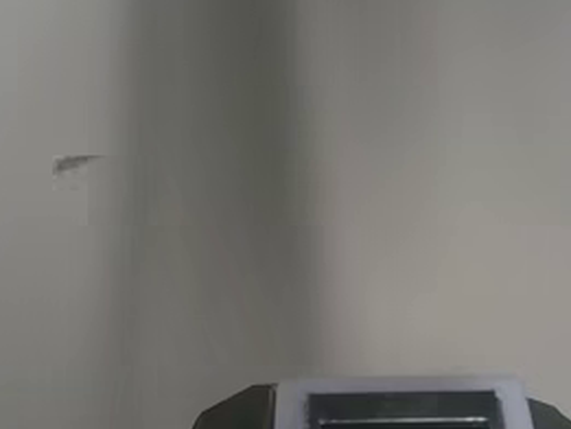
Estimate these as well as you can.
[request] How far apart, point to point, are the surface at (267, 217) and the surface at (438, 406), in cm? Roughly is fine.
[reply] About 5 cm
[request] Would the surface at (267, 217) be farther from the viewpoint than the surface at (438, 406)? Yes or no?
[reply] Yes
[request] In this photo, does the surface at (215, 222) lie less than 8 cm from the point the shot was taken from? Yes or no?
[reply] No
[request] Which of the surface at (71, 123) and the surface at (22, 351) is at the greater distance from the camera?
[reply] The surface at (71, 123)
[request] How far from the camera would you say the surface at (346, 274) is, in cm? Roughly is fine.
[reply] About 12 cm
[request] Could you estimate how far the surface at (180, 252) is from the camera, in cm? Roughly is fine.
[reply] About 12 cm
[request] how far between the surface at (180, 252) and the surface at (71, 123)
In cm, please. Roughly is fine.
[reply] About 3 cm
